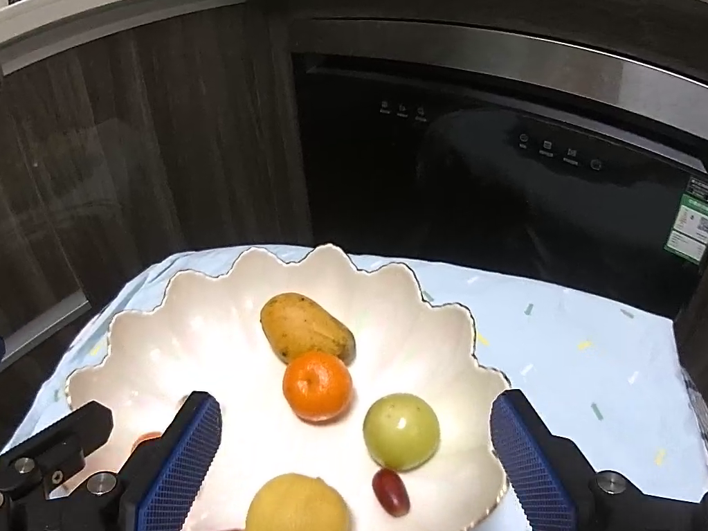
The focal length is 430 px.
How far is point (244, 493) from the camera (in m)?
0.245
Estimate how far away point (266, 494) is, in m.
0.199
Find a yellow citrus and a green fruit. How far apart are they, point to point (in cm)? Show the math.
Yellow citrus: at (296, 526), depth ≈ 18.4 cm
Green fruit: at (401, 430), depth ≈ 23.6 cm
Offset across the image ≈ 6.5 cm
Depth offset = 23.6 − 18.4 = 5.2 cm
Total distance = √(offset across the image² + depth offset²) = √(6.5² + 5.2²) = 8.3 cm
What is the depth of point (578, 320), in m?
0.343
